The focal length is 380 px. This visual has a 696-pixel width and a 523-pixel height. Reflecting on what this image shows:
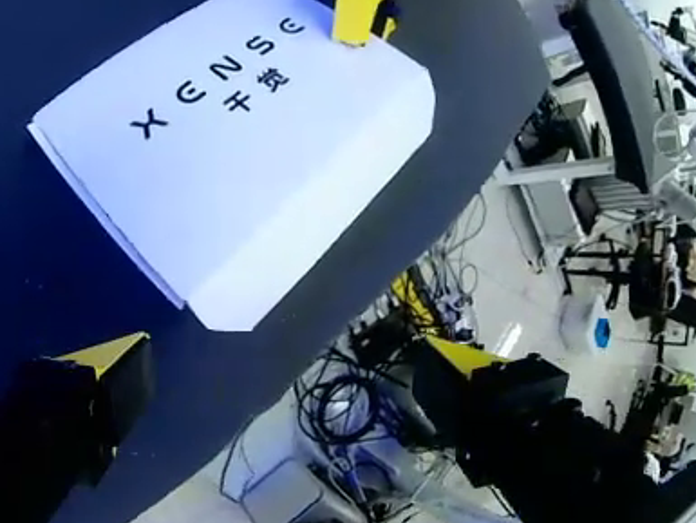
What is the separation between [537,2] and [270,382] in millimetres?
2164

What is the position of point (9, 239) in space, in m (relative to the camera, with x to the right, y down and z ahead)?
(-0.206, -0.005, 0.168)

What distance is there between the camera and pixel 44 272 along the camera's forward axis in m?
0.183

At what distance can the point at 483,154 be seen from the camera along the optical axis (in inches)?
15.94

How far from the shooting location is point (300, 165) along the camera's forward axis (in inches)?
6.45

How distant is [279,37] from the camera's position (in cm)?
18.7

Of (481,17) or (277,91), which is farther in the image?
(481,17)

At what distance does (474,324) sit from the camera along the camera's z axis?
1627 mm

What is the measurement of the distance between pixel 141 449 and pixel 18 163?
8.46 inches

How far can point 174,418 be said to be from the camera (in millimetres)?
236

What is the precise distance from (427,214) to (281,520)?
0.898 metres

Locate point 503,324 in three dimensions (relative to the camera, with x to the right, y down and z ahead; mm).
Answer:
(782, 333, 1794)

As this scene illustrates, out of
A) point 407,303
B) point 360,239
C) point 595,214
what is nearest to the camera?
point 360,239

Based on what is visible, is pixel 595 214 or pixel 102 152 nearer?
pixel 102 152

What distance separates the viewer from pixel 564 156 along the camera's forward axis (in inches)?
58.74

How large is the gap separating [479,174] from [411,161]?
10.8cm

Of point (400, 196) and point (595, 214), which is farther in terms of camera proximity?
point (595, 214)

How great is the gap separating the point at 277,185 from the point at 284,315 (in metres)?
0.141

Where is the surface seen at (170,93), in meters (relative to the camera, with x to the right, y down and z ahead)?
(-0.087, -0.083, 0.162)

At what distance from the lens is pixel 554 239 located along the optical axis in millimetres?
1766

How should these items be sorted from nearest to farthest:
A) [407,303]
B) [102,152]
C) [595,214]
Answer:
1. [102,152]
2. [407,303]
3. [595,214]

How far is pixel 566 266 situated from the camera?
2.077m

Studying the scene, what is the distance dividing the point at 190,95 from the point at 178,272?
0.301 feet
